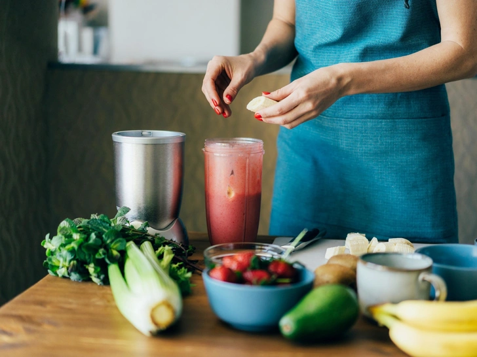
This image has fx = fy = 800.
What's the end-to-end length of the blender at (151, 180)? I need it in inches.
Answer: 7.5 inches
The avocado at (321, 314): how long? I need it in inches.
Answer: 4.0 inches
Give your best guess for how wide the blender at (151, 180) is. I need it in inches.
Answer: 4.7 inches
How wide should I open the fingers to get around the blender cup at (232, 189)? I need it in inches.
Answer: 3.9 inches
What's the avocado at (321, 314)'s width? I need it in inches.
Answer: 2.5 inches
